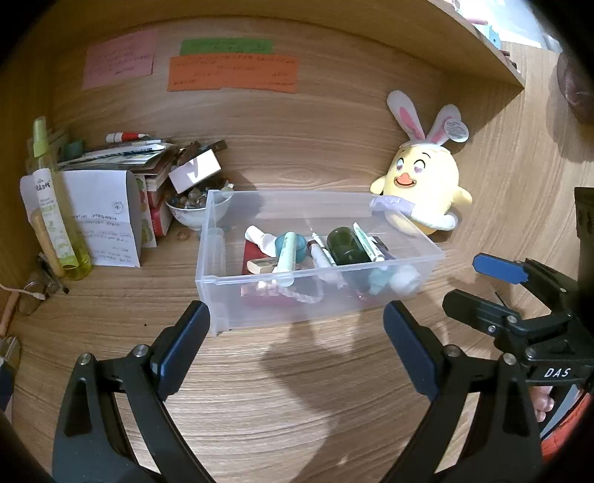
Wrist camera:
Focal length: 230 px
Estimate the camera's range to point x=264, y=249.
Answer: 29.2 cm.
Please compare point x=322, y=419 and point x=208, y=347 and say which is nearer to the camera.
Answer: Point x=322, y=419.
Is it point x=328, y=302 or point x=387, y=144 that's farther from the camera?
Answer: Point x=387, y=144.
